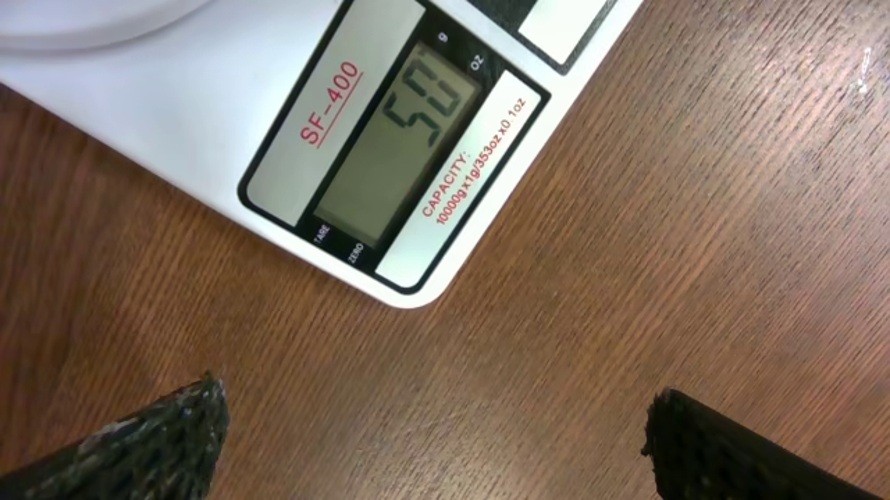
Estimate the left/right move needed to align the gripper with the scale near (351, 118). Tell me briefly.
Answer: 0.023 meters to the left.
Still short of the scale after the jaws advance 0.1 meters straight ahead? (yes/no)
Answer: No
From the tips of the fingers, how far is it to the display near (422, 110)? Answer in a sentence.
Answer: It's 0.074 meters.
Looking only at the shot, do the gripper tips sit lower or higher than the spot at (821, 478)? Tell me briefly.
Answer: In the shot, the gripper tips appear higher than the spot at (821, 478).
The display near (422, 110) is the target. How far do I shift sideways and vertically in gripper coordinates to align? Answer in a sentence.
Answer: You'd move 0.006 meters to the left and 0.054 meters up.
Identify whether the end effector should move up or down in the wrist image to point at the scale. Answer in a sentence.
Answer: The answer is up.
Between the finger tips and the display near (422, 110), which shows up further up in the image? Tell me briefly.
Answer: In the image, the display near (422, 110) appears further up.
